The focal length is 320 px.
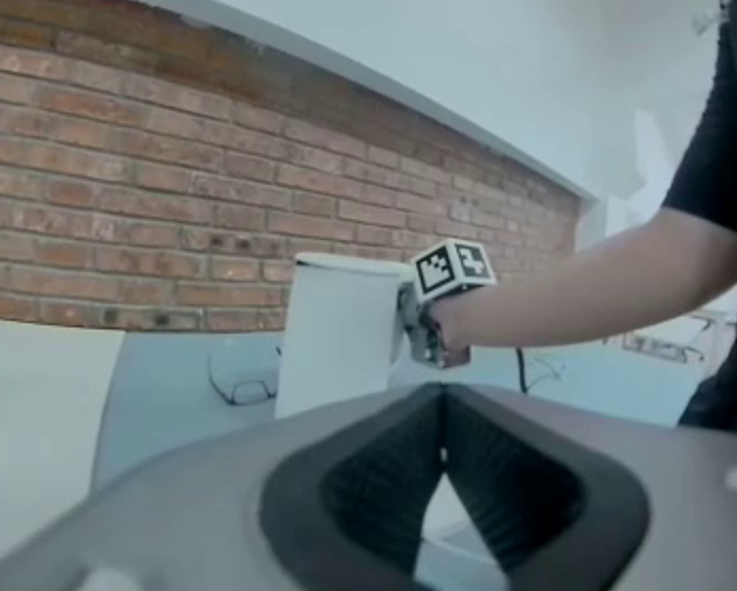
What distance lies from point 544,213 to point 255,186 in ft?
4.443

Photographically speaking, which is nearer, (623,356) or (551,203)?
(623,356)

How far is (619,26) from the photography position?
1.234m

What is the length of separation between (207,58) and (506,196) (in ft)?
3.819

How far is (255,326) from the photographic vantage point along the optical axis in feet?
2.584

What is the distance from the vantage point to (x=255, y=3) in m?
0.478

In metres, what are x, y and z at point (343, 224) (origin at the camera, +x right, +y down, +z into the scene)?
(-0.071, -0.189, 0.854)

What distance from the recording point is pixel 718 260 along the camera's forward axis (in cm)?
18.3

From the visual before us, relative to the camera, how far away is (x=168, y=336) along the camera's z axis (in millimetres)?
658

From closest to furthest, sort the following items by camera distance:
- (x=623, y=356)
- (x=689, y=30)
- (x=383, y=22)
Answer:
(x=383, y=22), (x=623, y=356), (x=689, y=30)

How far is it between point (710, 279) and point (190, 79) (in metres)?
0.926

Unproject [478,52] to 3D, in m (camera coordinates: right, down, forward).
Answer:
(0.343, -0.788, 0.809)

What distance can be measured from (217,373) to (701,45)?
265.3 centimetres

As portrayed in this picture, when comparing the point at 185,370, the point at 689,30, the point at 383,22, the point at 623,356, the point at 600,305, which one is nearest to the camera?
the point at 600,305

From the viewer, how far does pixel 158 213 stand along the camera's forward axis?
62.0 cm

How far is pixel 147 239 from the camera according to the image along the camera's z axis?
620mm

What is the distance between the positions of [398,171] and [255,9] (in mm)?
574

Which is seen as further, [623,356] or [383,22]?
[623,356]

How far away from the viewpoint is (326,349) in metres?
0.386

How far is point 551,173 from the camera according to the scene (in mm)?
1231

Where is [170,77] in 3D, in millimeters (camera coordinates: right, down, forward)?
(-449, -438, 551)

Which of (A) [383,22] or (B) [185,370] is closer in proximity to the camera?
(B) [185,370]

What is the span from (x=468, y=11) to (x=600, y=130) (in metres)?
1.235
